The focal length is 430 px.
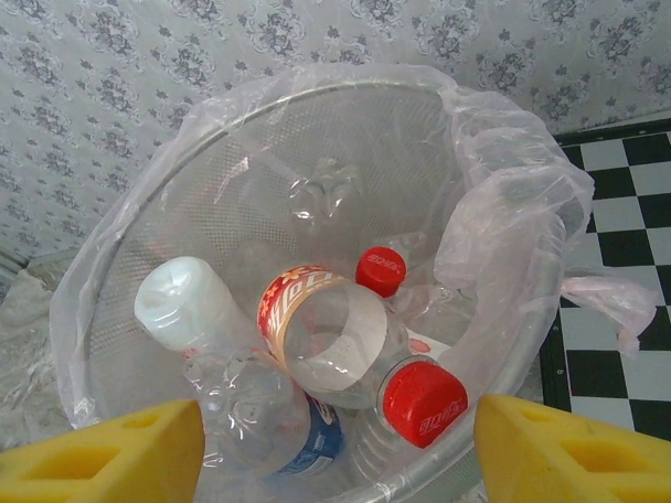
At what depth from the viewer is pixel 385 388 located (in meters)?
0.17

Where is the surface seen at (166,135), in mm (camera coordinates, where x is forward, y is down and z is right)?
(595, -161, -234)

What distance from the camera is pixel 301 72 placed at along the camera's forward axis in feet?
0.95

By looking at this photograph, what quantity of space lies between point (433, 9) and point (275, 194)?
0.27 metres

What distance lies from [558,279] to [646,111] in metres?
0.52

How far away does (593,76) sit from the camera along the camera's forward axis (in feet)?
1.63

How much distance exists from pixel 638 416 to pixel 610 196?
0.21 m

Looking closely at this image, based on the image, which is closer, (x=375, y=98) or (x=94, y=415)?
(x=94, y=415)

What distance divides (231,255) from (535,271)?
9.82 inches

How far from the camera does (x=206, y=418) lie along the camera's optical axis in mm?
192

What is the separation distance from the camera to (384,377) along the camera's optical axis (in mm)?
184

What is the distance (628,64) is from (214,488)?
57.9cm

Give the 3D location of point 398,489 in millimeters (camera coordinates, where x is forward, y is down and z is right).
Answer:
(142, 79, 21)

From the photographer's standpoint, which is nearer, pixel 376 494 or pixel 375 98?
pixel 376 494

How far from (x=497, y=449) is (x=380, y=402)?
9.8 cm

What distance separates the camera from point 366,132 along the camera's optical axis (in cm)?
30.4

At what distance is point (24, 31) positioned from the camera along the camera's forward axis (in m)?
0.48

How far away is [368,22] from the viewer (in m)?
0.46

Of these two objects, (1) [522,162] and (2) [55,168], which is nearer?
(1) [522,162]

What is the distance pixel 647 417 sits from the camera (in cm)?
32.3

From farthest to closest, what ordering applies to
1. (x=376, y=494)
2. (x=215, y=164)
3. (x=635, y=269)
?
1. (x=635, y=269)
2. (x=215, y=164)
3. (x=376, y=494)

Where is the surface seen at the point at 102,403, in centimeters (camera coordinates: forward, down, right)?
(21.5, 7.7, -11.8)

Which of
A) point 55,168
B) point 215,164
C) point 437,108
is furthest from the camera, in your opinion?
point 55,168
